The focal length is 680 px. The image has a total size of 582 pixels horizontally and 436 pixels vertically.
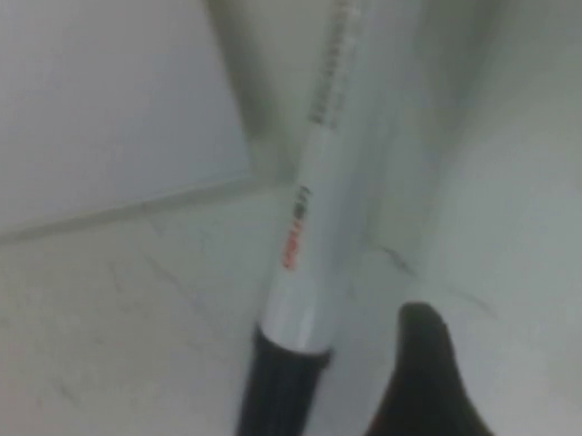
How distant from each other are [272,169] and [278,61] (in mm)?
24

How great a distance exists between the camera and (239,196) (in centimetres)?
15.7

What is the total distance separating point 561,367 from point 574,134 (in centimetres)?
5.5

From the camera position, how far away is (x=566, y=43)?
14.3 centimetres

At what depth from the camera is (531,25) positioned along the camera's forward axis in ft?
0.47

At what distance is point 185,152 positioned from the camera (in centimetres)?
15.5

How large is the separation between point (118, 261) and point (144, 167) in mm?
23

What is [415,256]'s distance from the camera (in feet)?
0.52

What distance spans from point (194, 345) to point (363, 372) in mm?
42

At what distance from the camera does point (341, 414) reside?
6.66 inches

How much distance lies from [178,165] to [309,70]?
37 mm

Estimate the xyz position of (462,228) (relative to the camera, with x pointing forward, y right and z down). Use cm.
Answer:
(15.4, 3.9, 0.2)

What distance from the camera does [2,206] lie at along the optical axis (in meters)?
0.16

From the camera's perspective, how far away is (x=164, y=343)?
169 millimetres

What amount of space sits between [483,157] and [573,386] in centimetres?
6.0

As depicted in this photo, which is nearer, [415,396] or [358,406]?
[415,396]

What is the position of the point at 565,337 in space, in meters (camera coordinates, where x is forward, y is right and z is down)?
(0.158, 0.064, 0.028)

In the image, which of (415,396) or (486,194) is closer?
(415,396)

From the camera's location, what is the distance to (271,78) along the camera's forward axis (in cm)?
15.0

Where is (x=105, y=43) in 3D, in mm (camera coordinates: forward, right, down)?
(147, -40, -37)

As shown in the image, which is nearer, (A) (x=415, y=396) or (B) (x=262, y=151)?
(A) (x=415, y=396)
